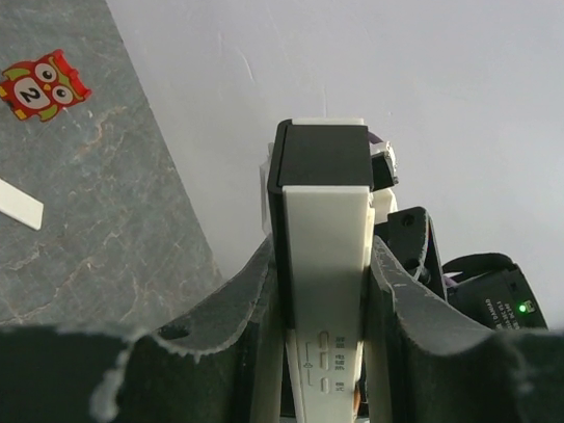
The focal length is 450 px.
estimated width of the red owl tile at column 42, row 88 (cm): 7
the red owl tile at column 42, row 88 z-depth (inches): 16
